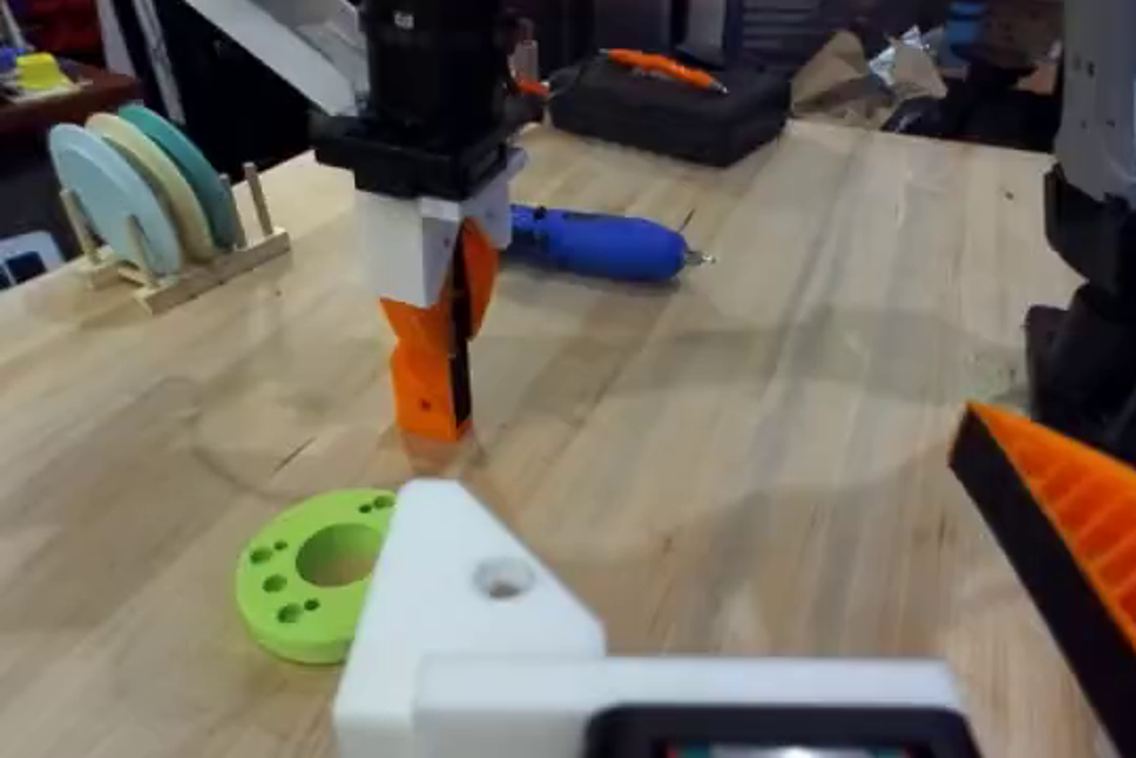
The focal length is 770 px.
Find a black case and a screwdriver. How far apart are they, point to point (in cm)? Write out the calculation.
Black case: at (647, 112), depth ≈ 81.5 cm
Screwdriver: at (611, 248), depth ≈ 57.3 cm
Gap in the image plane ≈ 19.1 cm
Depth gap = 81.5 - 57.3 = 24.2 cm
Distance = sqrt(gap in the image plane^2 + depth gap^2) = sqrt(19.1^2 + 24.2^2) = 30.8 cm
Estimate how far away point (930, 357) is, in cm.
51.7
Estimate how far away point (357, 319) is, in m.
0.546
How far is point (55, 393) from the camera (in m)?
0.469
